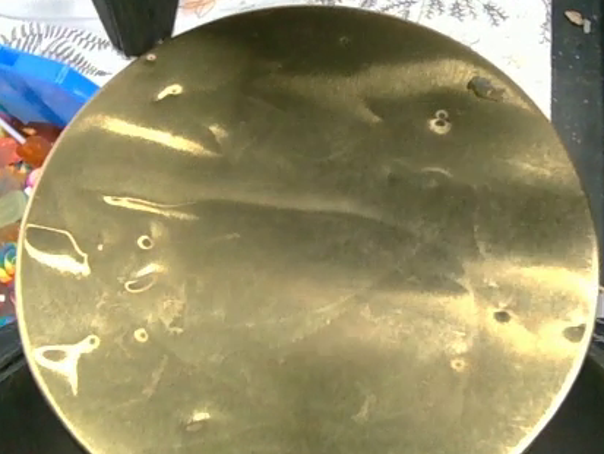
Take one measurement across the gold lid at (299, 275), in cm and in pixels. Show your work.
True size: about 7.9 cm
Edges: (18, 275), (595, 275)
Apparent size = 595 - 18 = 577 px
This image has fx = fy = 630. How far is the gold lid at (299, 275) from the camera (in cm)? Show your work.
Depth = focal length * true size / apparent size = 630 * 7.9 / 577 = 8.6 cm
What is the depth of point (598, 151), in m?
0.369
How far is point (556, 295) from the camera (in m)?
0.084
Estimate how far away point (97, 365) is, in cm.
8.0
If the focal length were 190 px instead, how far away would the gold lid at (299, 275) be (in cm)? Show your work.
Depth = focal length * true size / apparent size = 190 * 7.9 / 577 = 2.6 cm
